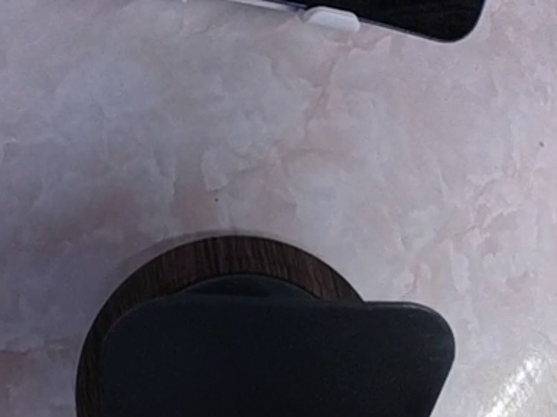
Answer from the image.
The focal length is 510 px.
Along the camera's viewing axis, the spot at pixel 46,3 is 15 centimeters out.
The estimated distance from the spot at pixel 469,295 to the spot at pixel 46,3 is 18 centimeters.
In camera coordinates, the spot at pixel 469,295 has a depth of 17 centimeters.
